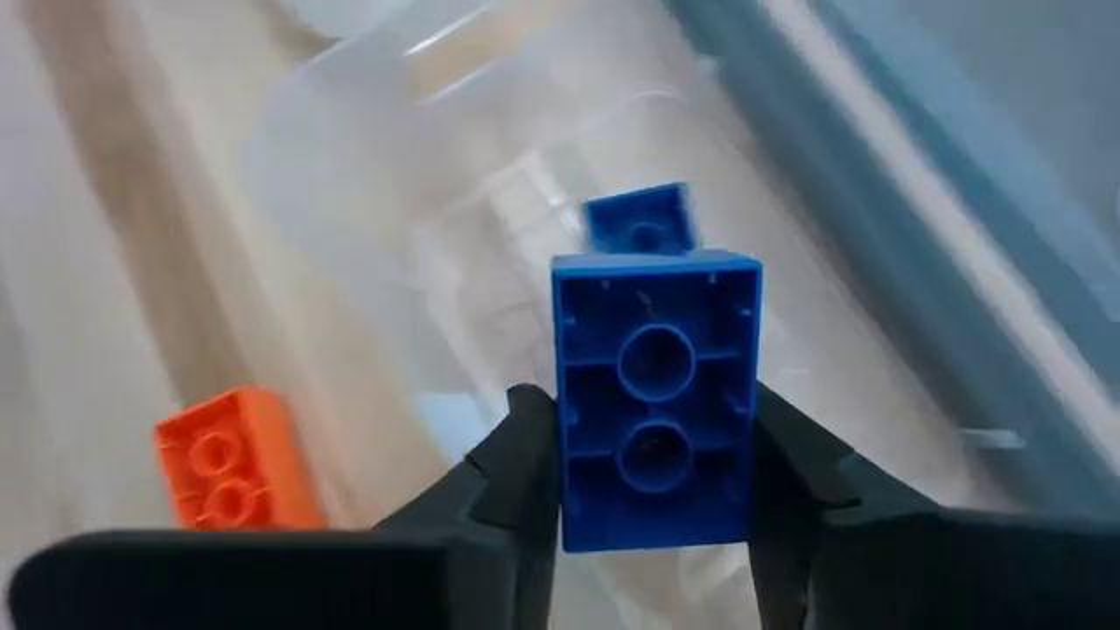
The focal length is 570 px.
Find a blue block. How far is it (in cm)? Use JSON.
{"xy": [655, 314], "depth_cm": 8.6}
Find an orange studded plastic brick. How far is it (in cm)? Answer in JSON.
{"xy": [231, 461], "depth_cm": 17.1}
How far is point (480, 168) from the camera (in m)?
0.21
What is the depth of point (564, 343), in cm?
8.5
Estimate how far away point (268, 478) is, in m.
0.17
